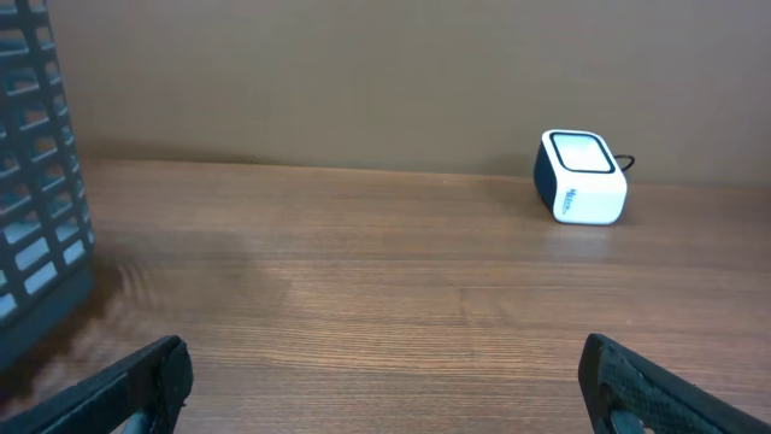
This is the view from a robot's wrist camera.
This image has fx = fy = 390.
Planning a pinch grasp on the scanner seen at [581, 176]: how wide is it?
about 11.8 cm

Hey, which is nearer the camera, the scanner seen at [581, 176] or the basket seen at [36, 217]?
the basket

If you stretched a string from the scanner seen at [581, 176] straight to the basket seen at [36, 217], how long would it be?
about 53.5 cm

